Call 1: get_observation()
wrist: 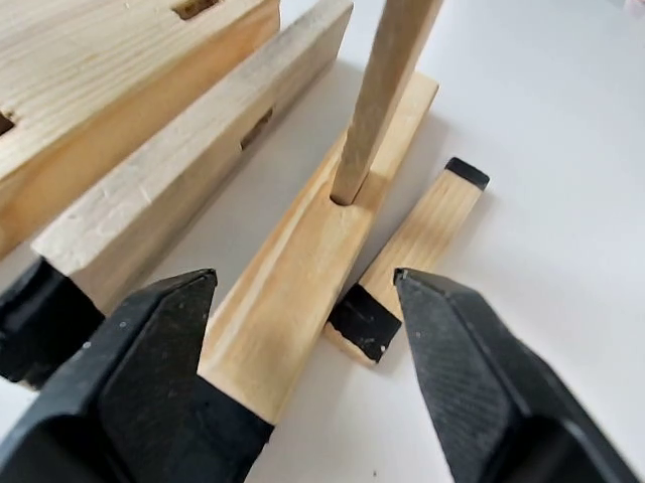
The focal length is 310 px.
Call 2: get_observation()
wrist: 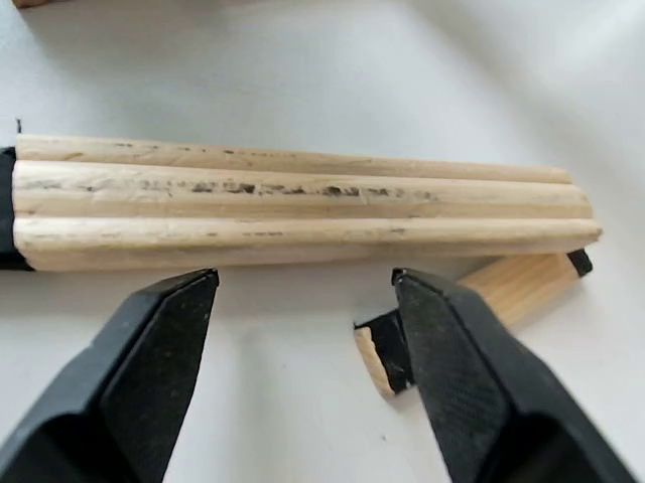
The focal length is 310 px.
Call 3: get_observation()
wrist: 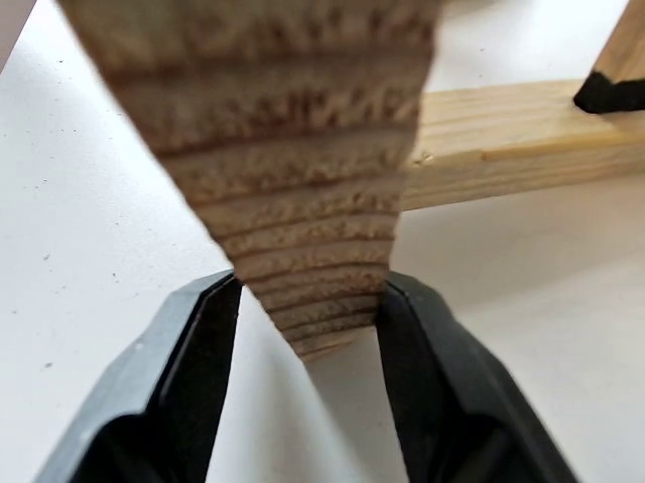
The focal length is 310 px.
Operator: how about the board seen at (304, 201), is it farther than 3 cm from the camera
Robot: yes
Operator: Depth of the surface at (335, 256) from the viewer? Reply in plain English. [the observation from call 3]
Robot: It's 6.6 cm away.
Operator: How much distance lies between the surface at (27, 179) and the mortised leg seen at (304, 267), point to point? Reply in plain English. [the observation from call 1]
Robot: It comes to 10.2 cm.
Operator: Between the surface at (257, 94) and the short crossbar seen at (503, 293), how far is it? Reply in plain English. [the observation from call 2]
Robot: approx 13.4 cm
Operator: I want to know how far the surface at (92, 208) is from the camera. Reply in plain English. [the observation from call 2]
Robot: It's roughly 8.4 cm from the lens.
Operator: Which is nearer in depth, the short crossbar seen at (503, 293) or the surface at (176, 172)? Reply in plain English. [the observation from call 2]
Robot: It's the surface at (176, 172).
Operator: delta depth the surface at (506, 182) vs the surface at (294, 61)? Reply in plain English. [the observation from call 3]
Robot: by 8.2 cm
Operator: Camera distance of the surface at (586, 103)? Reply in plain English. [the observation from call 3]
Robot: Estimated at 11.8 cm.
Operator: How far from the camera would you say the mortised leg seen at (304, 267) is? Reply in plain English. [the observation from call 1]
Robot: About 11.9 cm from the camera.
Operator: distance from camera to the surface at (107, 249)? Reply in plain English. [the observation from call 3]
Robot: Maybe 13.2 cm.
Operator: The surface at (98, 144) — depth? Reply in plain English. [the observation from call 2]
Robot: The depth is 9.0 cm.
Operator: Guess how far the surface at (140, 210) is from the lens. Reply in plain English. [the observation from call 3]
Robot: I'd say 14.1 cm.
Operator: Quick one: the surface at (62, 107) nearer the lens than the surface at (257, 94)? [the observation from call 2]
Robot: yes
